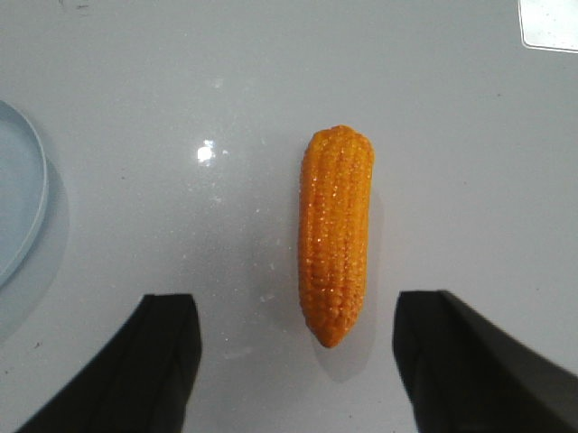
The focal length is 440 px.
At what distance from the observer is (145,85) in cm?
34.8

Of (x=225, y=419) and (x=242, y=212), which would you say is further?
(x=242, y=212)

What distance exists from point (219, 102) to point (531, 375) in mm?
302

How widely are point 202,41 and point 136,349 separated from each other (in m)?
0.326

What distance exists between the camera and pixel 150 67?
35.5 cm

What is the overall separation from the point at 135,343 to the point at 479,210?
0.270 metres

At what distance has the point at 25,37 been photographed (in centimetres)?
36.9

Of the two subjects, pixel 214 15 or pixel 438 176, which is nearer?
pixel 438 176

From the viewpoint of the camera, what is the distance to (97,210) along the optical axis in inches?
11.97

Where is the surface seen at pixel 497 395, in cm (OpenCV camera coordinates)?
(3.6, 3.2, 7.6)

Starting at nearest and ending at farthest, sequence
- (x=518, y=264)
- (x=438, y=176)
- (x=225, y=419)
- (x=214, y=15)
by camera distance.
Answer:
(x=225, y=419) → (x=518, y=264) → (x=438, y=176) → (x=214, y=15)

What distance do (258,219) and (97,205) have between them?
0.111 m

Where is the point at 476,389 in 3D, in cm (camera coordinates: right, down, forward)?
(3.4, 3.3, 8.1)

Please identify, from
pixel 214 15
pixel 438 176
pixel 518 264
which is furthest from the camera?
pixel 214 15

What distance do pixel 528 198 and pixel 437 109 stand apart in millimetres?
91

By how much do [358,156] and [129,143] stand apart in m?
0.168

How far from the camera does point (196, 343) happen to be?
106 millimetres

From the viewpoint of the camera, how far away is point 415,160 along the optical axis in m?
0.320

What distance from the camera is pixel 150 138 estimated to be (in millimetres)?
328

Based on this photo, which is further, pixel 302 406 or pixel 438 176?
pixel 438 176

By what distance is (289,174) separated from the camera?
0.316 m

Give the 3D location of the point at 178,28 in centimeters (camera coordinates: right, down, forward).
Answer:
(-9.0, -14.8, 37.3)

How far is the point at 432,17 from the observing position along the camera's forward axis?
0.377 meters
